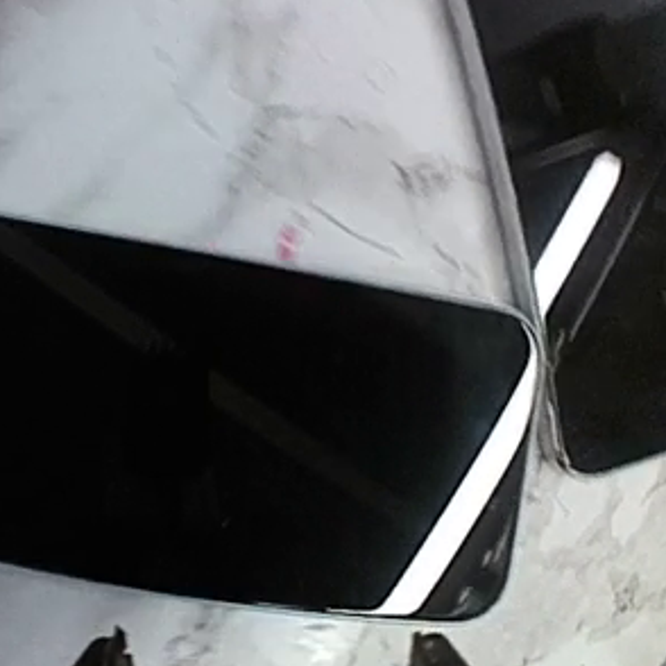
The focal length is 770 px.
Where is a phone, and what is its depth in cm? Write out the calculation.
Location: (91, 406)
Opposite edges: (155, 590), (215, 258)
Apparent span = sqrt((215 - 155)^2 + (590 - 258)^2) = 337 px
Real span ≈ 6.9 cm
Depth = focal length * real span / apparent span = 770 * 6.9 / 337 = 15.8 cm
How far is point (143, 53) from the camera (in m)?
0.17
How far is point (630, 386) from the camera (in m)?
0.17
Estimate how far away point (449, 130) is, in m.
0.18
